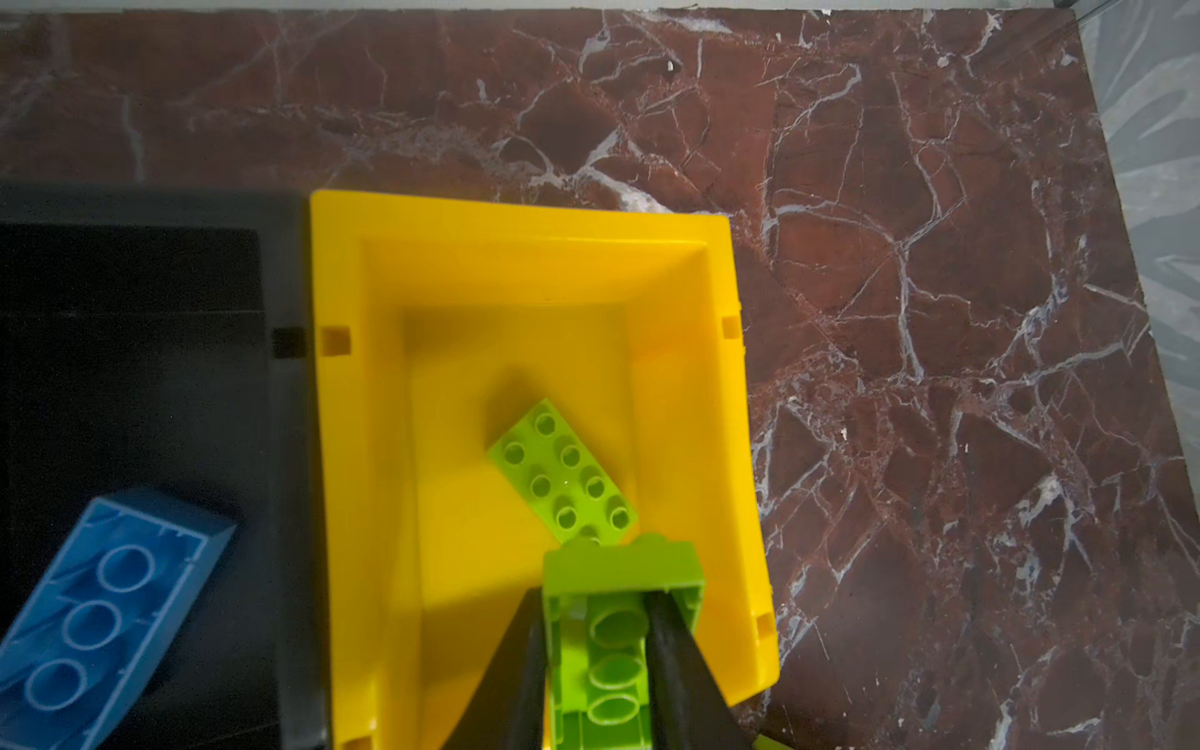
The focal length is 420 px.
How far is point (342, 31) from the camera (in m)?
0.180
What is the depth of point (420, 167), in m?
0.185
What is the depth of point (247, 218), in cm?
9.7
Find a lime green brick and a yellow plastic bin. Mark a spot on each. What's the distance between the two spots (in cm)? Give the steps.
Lime green brick: at (552, 470), depth: about 16.6 cm
Yellow plastic bin: at (481, 308), depth: about 18.3 cm
Difference in the image plane: about 7.0 cm
Depth difference = 18.3 - 16.6 = 1.7 cm
Total distance = sqrt(difference in the image plane^2 + depth difference^2) = sqrt(7.0^2 + 1.7^2) = 7.2 cm
